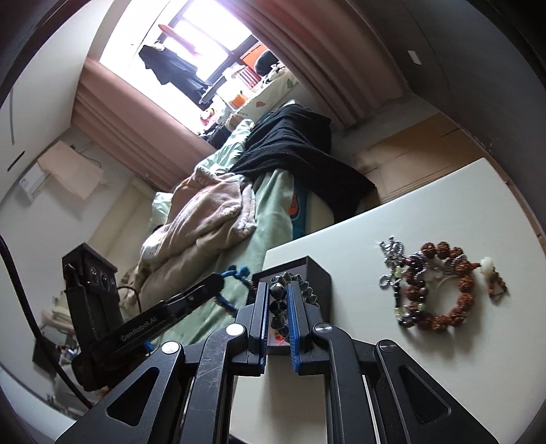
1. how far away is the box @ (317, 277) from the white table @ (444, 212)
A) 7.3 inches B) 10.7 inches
A
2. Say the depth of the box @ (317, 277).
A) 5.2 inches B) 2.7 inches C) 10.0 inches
C
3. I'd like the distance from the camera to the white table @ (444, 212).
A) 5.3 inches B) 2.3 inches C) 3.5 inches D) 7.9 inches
D
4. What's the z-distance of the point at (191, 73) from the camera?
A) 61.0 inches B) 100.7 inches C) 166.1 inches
A
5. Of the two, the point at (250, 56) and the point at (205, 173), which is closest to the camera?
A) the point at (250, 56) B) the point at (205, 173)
B
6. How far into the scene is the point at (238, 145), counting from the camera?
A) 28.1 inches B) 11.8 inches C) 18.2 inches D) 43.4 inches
D
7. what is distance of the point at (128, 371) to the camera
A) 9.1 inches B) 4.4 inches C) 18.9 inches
B
